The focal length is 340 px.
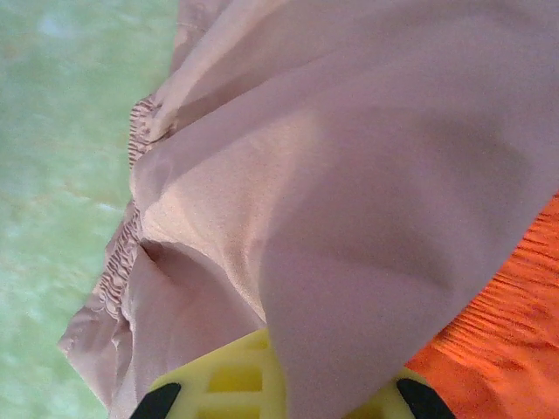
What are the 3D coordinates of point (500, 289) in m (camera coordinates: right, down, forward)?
(0.126, 0.046, 0.193)

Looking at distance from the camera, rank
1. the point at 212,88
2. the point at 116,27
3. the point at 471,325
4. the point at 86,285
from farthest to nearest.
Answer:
1. the point at 86,285
2. the point at 116,27
3. the point at 212,88
4. the point at 471,325

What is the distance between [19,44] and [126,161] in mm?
130

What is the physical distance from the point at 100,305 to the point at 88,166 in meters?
0.116

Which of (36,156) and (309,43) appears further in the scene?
(36,156)

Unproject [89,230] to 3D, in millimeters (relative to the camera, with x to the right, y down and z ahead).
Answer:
(-158, 16, 278)

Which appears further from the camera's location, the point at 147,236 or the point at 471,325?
the point at 147,236

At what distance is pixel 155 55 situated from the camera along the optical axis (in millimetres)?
257

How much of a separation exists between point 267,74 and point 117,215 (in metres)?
0.163

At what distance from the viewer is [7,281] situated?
29.3 cm

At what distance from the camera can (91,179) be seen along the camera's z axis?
274mm

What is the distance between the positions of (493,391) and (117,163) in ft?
1.007

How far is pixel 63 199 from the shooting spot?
0.279 m

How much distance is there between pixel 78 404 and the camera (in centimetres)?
29.4

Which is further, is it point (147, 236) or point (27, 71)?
point (27, 71)

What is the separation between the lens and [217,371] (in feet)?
0.233

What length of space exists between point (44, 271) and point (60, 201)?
0.064 meters

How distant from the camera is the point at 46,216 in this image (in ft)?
0.926

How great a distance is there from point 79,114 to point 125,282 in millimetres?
139

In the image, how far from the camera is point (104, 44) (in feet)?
0.859

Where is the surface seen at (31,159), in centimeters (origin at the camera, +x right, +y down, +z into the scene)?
(-20.9, -4.2, 27.9)

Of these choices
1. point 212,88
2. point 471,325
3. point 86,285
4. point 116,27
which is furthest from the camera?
point 86,285

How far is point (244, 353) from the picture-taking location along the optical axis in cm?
7.5
